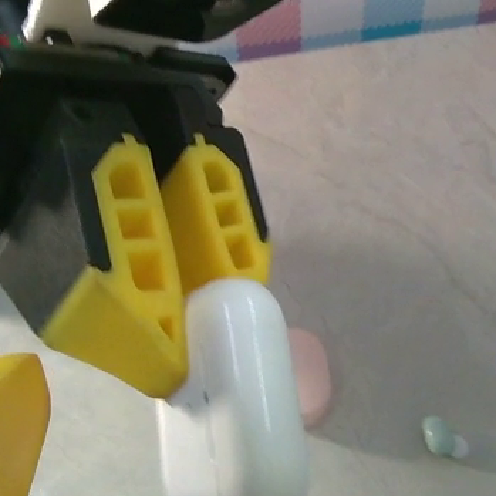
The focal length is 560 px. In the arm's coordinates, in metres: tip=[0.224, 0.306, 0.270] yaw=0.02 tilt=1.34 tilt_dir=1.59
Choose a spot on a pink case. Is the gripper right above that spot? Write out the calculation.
Pink case: at (307, 375)
Spot straight below the gripper: (281, 490)
Offset right in the picture ≈ 0.017 m
Offset up in the picture ≈ 0.137 m
Picture right, in the arm's axes = (cos(yaw), sin(yaw)) = (cos(0.02), sin(0.02)) = (1.000, 0.020)
Picture up, in the arm's axes = (-sin(yaw), cos(yaw)) = (-0.020, 1.000)
Move = offset right × picture right + offset up × picture up = 0.017 × (1.000, 0.020) + 0.137 × (-0.020, 1.000) = (0.014, 0.137) m
New position = tip + move = (0.224, 0.306) + (0.014, 0.137) = (0.238, 0.443) m
Length of the move = √(0.014² + 0.137²) = 0.138 m
Lined up (within 0.02 m)? 0.138 ≥ 0.02, so no
